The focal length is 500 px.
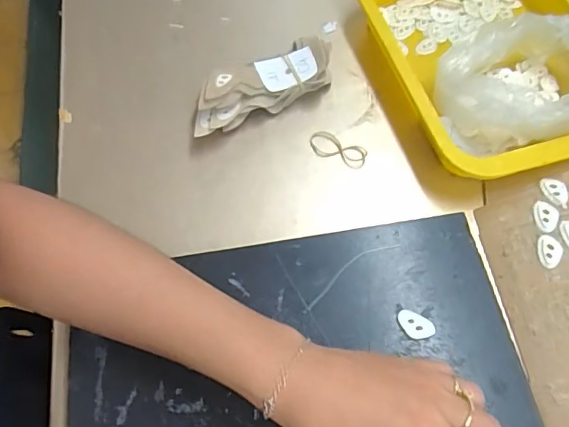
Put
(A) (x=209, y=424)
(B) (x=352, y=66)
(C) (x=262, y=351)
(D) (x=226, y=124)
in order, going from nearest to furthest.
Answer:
(C) (x=262, y=351) < (A) (x=209, y=424) < (D) (x=226, y=124) < (B) (x=352, y=66)

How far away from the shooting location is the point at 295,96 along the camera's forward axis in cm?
46.1

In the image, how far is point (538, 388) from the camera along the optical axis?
1.153ft

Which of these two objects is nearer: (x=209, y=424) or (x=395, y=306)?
(x=209, y=424)

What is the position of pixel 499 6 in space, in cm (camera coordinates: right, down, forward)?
(22.5, -21.6, 52.3)

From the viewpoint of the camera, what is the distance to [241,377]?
27.6 centimetres

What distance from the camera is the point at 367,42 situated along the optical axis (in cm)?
51.1

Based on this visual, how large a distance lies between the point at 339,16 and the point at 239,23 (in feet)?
0.34

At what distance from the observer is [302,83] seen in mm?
452

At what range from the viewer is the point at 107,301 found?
0.29 m

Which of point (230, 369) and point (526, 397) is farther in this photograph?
point (526, 397)

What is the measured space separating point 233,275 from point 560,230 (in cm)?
25.4

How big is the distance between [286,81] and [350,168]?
0.10 meters

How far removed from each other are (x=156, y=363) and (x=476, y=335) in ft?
0.73

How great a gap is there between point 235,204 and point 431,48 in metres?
0.26

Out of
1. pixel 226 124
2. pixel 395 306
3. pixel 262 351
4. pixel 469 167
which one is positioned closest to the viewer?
pixel 262 351

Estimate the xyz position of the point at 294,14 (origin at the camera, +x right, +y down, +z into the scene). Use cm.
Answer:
(1.0, -20.5, 51.4)

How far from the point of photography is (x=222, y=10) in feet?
1.69

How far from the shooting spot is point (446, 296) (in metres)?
0.36

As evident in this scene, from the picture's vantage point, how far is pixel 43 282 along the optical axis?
295mm

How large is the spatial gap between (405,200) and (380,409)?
20.9 cm

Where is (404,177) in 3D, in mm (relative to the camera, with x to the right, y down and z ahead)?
(104, -31, 433)

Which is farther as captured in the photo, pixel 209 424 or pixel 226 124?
pixel 226 124
